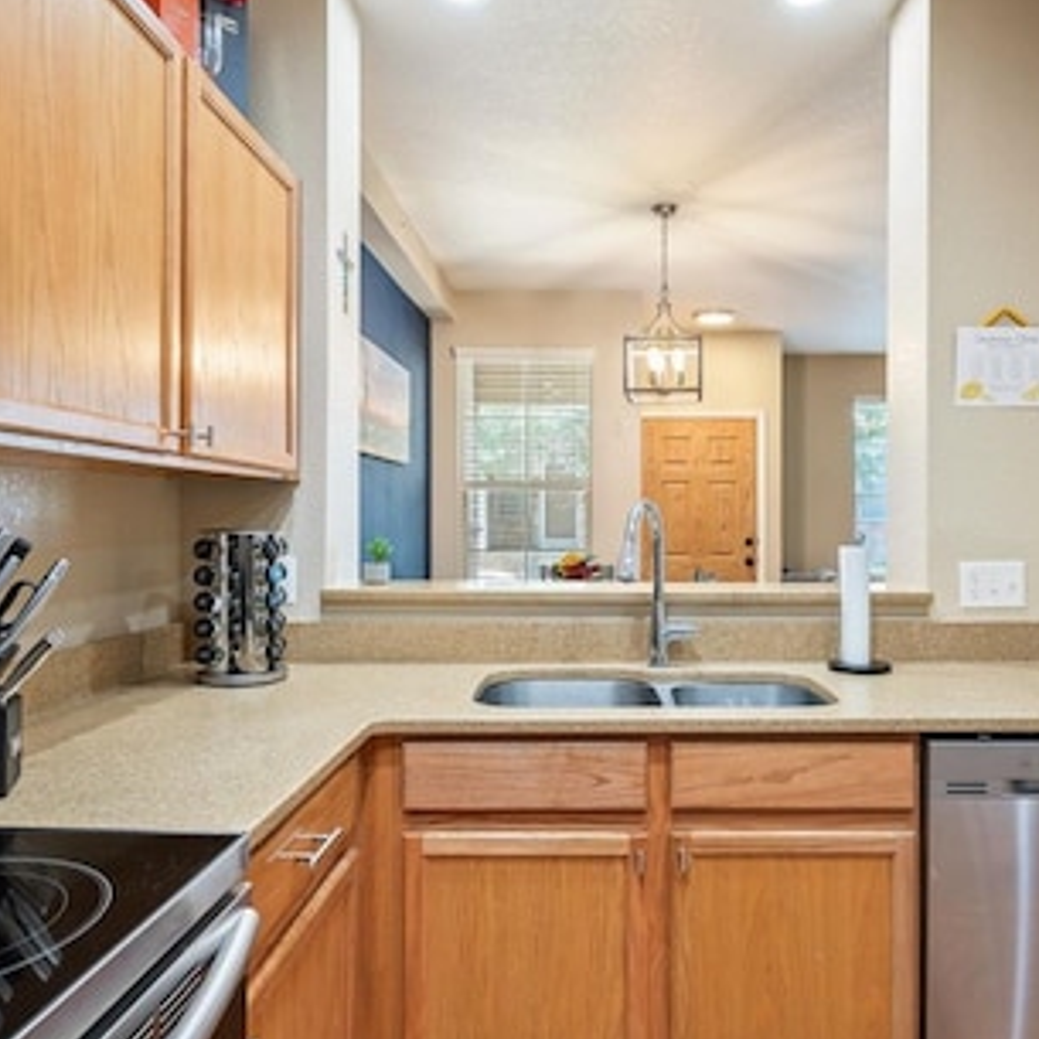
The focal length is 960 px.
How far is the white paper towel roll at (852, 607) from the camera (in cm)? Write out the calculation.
Opposite edges: (854, 543), (854, 671)
True size ≈ 29.4 cm
Apparent size = 671 − 543 = 128 px
Depth = focal length × true size ÷ apparent size = 960 × 29.4 ÷ 128 = 220.5 cm
